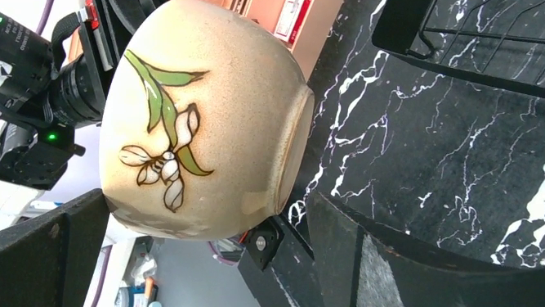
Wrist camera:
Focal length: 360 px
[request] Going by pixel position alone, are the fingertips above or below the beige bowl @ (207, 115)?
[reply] below
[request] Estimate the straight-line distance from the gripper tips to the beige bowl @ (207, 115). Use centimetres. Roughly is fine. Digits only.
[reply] 4
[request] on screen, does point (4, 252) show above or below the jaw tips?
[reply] below
